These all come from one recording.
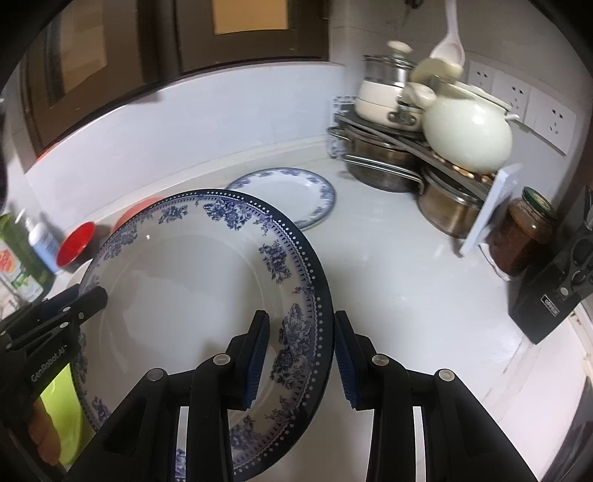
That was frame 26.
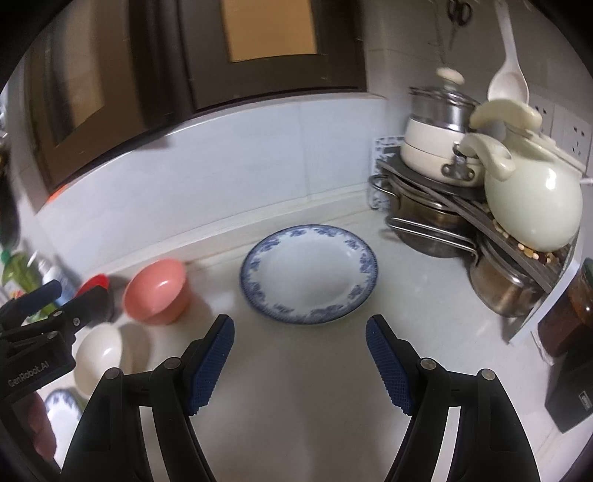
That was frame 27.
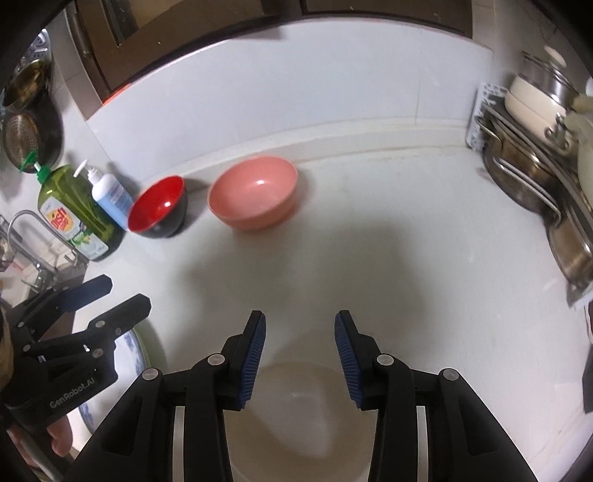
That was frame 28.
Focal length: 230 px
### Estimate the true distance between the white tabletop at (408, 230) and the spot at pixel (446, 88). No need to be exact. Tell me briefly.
Just about 28 centimetres.

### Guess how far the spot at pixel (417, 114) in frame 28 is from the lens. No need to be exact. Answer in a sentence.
The camera is 31 centimetres from the spot at pixel (417, 114) in frame 28.

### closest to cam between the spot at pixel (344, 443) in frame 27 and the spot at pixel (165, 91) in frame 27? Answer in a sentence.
The spot at pixel (344, 443) in frame 27 is closer.

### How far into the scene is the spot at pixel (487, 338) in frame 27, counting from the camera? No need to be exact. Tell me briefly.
21 centimetres or so.

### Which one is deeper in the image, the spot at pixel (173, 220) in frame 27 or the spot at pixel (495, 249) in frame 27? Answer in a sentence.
The spot at pixel (173, 220) in frame 27 is the more distant one.

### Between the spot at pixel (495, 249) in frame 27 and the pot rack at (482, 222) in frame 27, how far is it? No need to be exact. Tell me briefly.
Around 4 centimetres.

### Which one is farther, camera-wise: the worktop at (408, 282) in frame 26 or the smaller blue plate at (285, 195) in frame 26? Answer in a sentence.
The smaller blue plate is farther.

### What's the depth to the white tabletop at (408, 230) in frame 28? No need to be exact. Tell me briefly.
26 centimetres.

